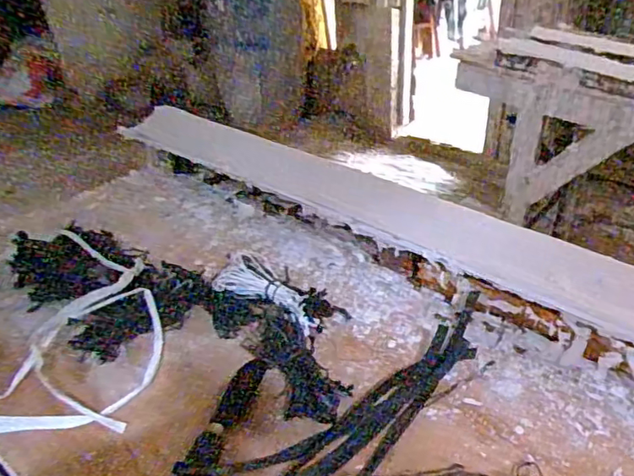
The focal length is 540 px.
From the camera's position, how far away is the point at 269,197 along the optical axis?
0.849 m

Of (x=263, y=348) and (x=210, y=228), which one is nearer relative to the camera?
(x=263, y=348)

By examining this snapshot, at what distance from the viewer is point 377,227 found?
691 millimetres

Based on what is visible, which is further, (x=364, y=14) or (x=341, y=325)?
(x=364, y=14)

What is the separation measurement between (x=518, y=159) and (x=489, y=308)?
0.962 meters

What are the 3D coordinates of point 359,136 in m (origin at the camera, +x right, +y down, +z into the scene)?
(0.215, -0.463, 2.608)

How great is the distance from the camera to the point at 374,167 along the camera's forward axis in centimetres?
259.7

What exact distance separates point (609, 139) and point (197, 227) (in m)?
1.036

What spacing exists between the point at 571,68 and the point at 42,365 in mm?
1249

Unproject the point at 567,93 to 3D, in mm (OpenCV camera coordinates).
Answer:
(619, -351, 1309)

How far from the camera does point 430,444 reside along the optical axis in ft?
1.566

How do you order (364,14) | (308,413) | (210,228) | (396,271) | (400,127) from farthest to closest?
(400,127) → (364,14) → (210,228) → (396,271) → (308,413)

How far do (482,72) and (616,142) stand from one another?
1.262 feet

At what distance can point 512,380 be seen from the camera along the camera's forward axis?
0.538m

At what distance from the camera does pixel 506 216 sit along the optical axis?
152.0 cm

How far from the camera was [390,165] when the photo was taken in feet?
8.632

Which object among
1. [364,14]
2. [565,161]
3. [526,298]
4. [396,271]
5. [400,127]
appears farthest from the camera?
[400,127]

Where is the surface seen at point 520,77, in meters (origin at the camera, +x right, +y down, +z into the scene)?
(0.517, -0.400, 1.363)

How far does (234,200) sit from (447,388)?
18.31 inches

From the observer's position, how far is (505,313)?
604mm

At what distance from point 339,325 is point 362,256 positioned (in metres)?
0.142

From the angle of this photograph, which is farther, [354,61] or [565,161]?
[354,61]

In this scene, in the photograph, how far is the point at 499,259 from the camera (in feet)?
1.973
